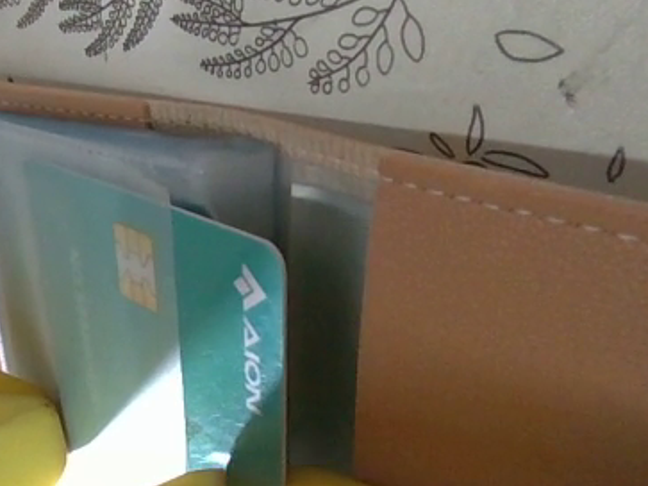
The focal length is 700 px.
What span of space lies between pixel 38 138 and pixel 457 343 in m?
0.069

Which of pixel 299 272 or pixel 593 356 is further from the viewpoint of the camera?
pixel 299 272

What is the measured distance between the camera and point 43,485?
0.117 meters

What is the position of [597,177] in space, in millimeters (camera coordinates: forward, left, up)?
(72, -27, 6)

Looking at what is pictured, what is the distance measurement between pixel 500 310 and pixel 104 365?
0.063 metres

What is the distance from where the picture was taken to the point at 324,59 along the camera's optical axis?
0.279 ft

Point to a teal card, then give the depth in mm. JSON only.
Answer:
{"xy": [247, 326], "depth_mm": 80}

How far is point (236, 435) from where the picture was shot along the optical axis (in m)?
0.087

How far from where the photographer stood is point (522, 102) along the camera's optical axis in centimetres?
7.4

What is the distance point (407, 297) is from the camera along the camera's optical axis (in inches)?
2.90

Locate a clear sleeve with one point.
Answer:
(118, 193)

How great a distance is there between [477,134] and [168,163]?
3.7 centimetres

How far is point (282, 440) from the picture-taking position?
0.271ft

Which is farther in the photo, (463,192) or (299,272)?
(299,272)

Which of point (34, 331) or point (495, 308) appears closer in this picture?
point (495, 308)

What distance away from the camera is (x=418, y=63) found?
0.079 m

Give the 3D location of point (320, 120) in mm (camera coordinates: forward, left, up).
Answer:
(88, 1, 15)

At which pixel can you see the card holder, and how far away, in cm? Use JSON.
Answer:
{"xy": [529, 343], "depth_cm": 6.8}

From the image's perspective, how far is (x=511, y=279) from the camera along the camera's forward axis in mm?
67

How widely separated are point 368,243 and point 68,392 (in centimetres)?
6.8
